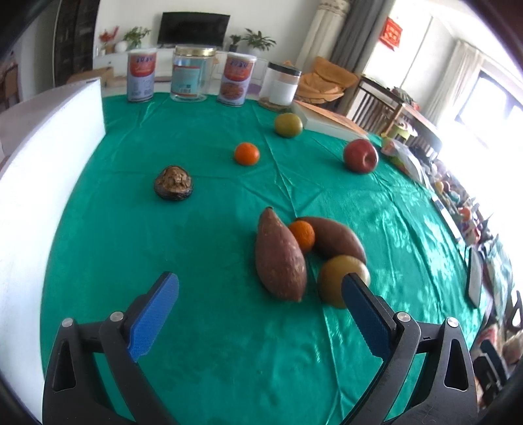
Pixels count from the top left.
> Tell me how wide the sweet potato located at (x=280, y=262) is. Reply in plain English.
The true width of the sweet potato located at (x=280, y=262) is 3.8 cm.
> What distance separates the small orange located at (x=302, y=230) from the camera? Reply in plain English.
The small orange located at (x=302, y=230) lies at roughly 18.5 cm from the camera.
